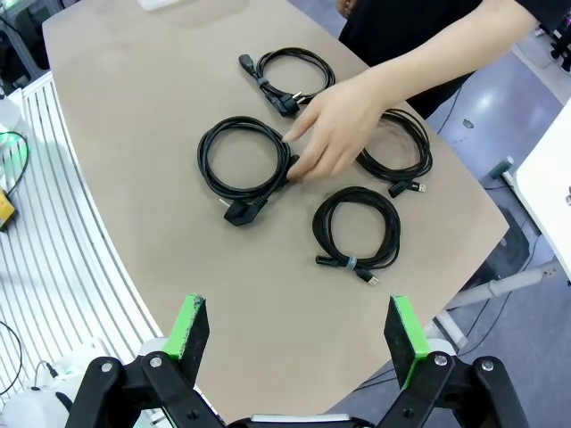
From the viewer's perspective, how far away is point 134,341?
1.736ft

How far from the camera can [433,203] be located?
52.1cm

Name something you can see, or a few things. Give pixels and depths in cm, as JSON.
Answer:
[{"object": "big coil", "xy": [208, 160], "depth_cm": 50.9}]

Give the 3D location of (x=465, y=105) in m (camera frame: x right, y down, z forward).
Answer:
(1.200, -0.785, 1.842)

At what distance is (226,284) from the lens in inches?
17.43

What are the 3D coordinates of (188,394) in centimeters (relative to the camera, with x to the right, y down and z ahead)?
(-2.7, 4.7, 7.7)

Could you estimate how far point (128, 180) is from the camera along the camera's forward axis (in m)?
0.485

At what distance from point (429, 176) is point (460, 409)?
51.7 centimetres

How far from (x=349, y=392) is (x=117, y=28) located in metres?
0.905

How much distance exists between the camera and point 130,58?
58.3 cm

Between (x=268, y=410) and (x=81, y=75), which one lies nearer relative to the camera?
(x=268, y=410)

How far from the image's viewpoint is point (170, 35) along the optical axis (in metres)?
0.615

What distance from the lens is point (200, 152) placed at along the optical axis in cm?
49.6

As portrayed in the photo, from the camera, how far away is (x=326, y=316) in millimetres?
439

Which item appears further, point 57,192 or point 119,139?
point 57,192

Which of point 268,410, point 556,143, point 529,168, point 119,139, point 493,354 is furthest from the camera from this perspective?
point 493,354

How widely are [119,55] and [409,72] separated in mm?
600

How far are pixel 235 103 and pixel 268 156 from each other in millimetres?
129
